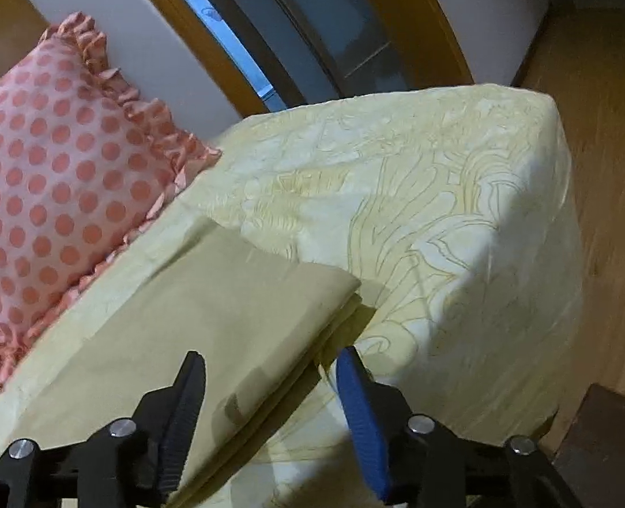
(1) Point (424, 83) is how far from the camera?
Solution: 134.1 cm
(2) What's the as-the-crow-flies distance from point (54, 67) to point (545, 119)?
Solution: 57.0 cm
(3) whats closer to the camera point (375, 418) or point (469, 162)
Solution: point (375, 418)
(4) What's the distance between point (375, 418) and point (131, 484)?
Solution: 5.8 cm
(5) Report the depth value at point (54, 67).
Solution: 36.1 cm
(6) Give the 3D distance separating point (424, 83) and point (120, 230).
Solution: 137.3 cm
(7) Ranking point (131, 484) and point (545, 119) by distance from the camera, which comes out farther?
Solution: point (545, 119)
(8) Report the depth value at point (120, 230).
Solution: 40.4 cm
